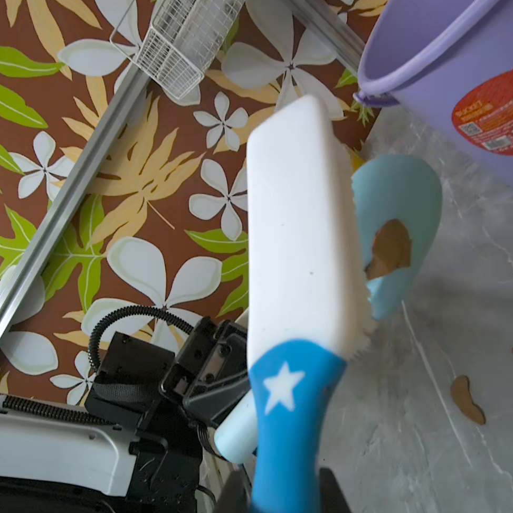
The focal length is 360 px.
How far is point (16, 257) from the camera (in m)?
0.573
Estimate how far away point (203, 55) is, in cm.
49.5
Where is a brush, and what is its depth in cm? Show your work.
Pixel: (311, 323)
Edges: (247, 350), (355, 353)
Apparent size = √((355 - 247)² + (353 - 350)²) = 108 px
Physical size ≈ 3.0 cm
Depth = focal length · physical size / apparent size = 360 · 3.0 / 108 = 10.0 cm
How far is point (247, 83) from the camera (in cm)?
67.1
